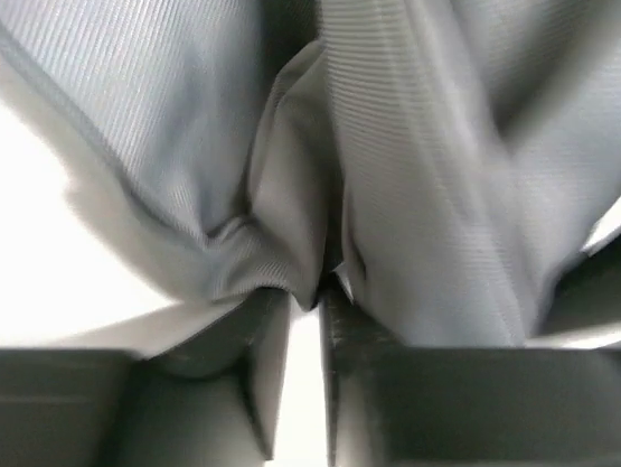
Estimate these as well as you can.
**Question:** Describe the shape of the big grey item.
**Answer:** It is irregular and crumpled, with loose folds.

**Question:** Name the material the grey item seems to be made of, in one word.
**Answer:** Fabric

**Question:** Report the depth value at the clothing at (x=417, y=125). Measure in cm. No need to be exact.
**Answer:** ~9 cm

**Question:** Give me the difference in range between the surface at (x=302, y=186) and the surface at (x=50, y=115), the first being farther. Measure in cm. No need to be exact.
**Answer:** ~3 cm

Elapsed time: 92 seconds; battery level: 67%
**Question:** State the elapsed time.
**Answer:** The elapsed time is 92 seconds.

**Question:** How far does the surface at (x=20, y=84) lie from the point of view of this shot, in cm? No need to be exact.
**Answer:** ~9 cm

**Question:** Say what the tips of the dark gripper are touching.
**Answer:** The gripper tips are touching the bottom edge of the grey ribbed cloth.

